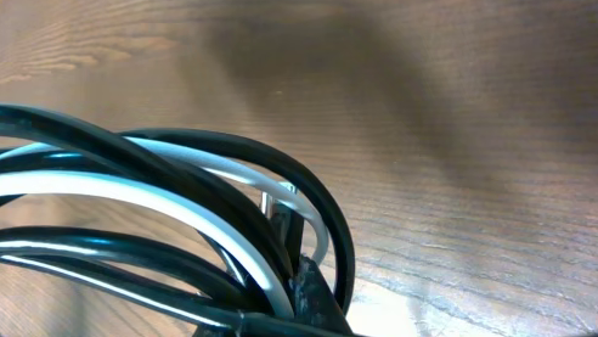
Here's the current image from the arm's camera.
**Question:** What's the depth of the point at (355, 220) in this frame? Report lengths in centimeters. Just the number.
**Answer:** 23.6

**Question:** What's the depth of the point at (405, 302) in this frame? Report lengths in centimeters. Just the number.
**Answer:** 21.4

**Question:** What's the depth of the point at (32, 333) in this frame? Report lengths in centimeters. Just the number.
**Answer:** 45.8

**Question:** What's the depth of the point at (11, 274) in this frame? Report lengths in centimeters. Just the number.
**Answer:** 51.9

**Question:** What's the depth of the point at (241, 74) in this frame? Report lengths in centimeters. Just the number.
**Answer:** 30.7

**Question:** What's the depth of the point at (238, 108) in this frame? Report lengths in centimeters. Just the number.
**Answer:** 30.3

